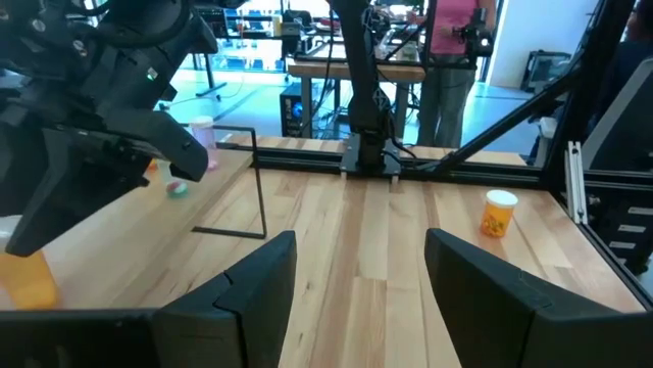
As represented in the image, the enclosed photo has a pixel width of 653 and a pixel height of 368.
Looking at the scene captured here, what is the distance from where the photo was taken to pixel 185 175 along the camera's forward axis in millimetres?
210

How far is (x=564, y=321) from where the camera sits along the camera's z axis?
5.1 cm

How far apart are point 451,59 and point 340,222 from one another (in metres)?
1.755

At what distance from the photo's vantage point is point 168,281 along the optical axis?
443 mm

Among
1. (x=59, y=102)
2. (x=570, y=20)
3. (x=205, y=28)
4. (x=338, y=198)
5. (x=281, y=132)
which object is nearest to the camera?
(x=59, y=102)

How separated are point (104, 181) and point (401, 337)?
328 mm

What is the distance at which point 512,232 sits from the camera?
21.58 inches

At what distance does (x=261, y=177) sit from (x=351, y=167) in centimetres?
19.3

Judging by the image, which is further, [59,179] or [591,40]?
[591,40]

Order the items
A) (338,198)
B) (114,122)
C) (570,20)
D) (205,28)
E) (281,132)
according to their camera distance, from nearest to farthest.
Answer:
1. (114,122)
2. (205,28)
3. (338,198)
4. (281,132)
5. (570,20)

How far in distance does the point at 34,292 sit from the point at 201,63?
16.090 ft

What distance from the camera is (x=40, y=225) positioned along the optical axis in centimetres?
19.1

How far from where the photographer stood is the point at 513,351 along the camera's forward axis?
6.3 cm

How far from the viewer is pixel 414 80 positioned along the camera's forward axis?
76.25 inches

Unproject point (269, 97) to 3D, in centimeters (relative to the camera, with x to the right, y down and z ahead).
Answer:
(-73.3, -110.0, 405.7)

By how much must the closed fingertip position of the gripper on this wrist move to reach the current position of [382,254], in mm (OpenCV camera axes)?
(69, 81, 387)

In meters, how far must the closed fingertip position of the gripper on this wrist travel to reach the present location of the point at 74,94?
0.205

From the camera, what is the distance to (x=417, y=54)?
6.878 ft

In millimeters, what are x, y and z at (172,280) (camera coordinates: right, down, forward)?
(-211, 126, 443)

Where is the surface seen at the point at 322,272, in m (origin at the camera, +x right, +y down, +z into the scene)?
(-0.009, 0.119, 0.462)

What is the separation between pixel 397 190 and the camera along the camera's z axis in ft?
2.187

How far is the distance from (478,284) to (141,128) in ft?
0.577

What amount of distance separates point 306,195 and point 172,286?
287mm

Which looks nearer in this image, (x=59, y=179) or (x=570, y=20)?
(x=59, y=179)

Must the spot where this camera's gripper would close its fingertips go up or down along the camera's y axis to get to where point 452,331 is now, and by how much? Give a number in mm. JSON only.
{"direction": "down", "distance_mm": 19}

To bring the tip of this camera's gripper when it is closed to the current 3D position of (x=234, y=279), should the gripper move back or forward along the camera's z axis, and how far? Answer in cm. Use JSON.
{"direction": "back", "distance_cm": 3.9}

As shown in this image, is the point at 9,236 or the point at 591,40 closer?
the point at 9,236
